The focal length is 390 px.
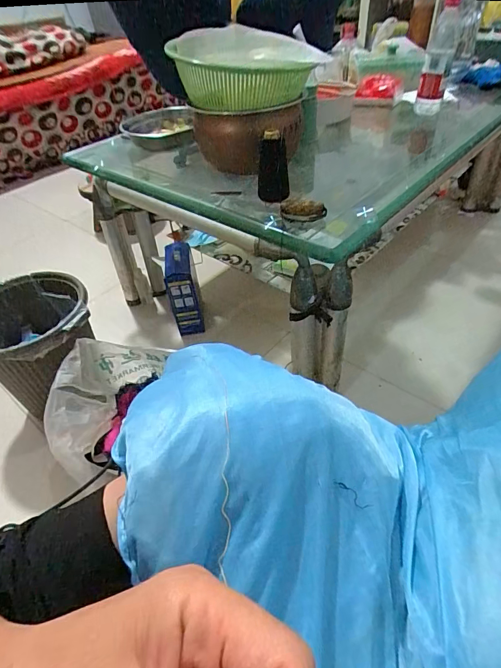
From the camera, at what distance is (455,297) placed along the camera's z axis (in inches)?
42.68

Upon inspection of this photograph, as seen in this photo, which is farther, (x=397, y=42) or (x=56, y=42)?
(x=56, y=42)

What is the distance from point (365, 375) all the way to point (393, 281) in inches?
14.56

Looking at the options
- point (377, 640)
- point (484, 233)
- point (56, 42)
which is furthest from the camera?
point (56, 42)

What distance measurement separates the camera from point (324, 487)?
30.5 cm

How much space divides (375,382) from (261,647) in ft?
2.749

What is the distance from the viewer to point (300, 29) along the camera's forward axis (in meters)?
1.147

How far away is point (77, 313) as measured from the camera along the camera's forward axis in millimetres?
752

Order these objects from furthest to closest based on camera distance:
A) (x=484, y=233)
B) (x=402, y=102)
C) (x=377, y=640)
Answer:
(x=484, y=233), (x=402, y=102), (x=377, y=640)

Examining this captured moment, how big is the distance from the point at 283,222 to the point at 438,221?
42.53 inches

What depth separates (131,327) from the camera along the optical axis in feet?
3.998

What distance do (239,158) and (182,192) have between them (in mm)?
161

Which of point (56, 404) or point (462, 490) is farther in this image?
point (56, 404)

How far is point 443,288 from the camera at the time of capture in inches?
43.59

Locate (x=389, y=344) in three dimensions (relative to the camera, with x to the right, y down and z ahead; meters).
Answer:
(0.353, 0.027, 0.976)

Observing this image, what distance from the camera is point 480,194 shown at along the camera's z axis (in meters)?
1.388

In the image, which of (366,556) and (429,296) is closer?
(366,556)

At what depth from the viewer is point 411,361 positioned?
952mm

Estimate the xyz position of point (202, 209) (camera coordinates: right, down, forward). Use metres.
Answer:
(-0.091, -0.233, 0.723)

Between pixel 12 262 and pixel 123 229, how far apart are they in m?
0.631

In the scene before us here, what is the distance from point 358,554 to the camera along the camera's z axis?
29.9 cm

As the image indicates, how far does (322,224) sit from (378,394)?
451 mm

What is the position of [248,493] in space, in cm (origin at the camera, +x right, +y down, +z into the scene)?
(-0.2, 11.7, 28.3)
